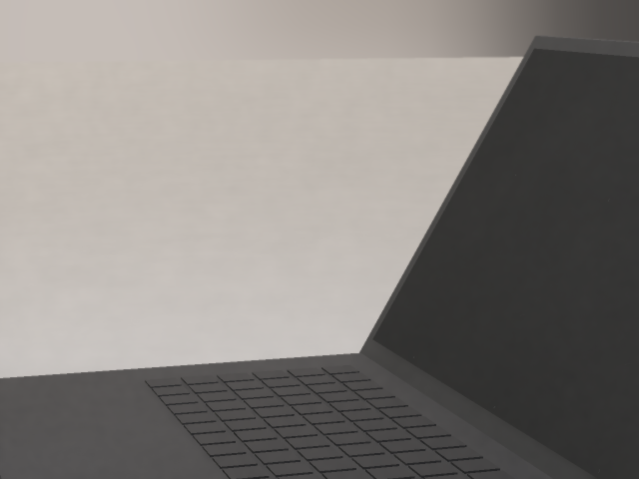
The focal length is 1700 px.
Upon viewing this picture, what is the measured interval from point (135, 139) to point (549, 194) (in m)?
1.610

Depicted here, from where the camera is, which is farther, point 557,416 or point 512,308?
point 512,308

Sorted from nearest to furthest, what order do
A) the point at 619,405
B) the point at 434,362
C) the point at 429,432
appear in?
1. the point at 619,405
2. the point at 429,432
3. the point at 434,362

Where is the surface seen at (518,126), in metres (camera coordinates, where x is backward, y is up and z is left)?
(-0.906, 0.060, -0.106)

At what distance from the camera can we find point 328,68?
14.375 feet

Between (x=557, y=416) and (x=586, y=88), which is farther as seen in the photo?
(x=586, y=88)

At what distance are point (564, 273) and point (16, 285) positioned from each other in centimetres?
55.8

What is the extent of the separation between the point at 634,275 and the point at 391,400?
0.158 meters

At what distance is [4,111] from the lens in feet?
9.661

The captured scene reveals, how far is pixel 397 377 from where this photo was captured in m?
0.883

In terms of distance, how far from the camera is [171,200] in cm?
171.4

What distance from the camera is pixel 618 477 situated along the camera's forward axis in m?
0.659

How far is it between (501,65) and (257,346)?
3.547 metres

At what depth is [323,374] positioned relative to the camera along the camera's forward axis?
88.8 centimetres

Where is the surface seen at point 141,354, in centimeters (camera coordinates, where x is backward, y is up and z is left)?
(-99.7, -6.7, 10.4)

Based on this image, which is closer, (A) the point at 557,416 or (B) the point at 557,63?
(A) the point at 557,416

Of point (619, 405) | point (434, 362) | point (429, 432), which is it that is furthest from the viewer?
point (434, 362)

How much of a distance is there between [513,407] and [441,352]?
0.097m

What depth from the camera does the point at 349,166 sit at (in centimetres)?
202.4

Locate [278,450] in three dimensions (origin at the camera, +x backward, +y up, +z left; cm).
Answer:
(-74.4, -9.2, 1.8)

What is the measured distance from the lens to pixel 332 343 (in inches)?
40.32

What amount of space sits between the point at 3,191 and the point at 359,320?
0.797m

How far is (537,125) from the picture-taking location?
0.885 metres
